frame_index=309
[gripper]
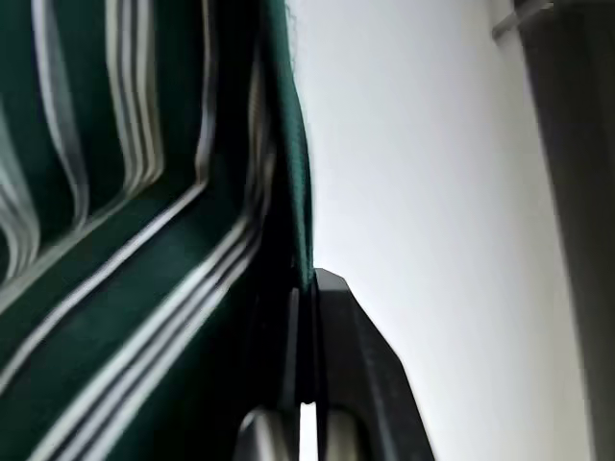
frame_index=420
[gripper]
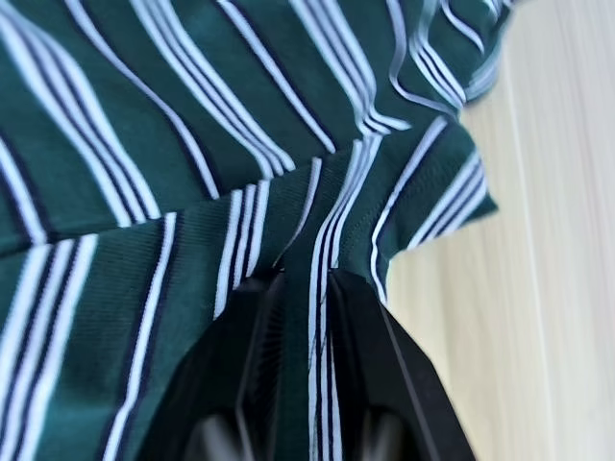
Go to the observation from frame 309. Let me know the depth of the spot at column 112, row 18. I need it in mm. About 141 mm
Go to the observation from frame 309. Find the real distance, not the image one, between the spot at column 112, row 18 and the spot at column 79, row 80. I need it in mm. About 35 mm
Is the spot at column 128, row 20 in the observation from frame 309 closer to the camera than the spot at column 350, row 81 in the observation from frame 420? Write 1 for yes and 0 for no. 0
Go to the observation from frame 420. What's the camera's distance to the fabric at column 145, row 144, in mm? About 92 mm
